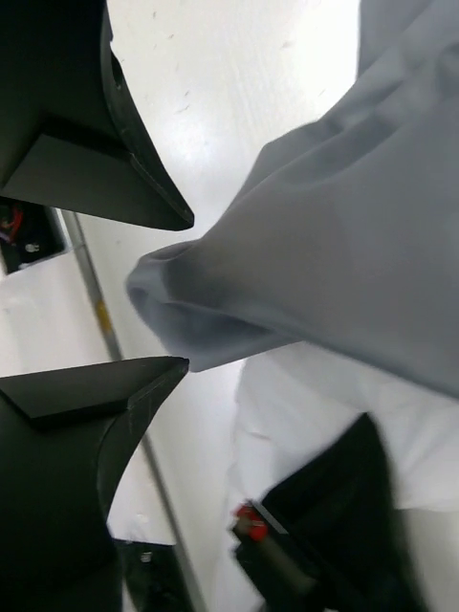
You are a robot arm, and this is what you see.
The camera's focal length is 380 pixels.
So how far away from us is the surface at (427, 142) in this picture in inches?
Approximately 9.7 inches
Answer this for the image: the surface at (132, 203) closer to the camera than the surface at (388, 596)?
Yes
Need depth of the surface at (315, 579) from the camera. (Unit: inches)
Approximately 5.6 inches
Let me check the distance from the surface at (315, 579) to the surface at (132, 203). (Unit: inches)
Approximately 6.0 inches
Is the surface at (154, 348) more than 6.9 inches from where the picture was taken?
Yes
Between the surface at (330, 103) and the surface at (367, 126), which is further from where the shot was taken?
The surface at (330, 103)
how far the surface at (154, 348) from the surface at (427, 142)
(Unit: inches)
Approximately 13.0 inches
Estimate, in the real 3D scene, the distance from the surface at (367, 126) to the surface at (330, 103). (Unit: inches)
Approximately 2.5 inches
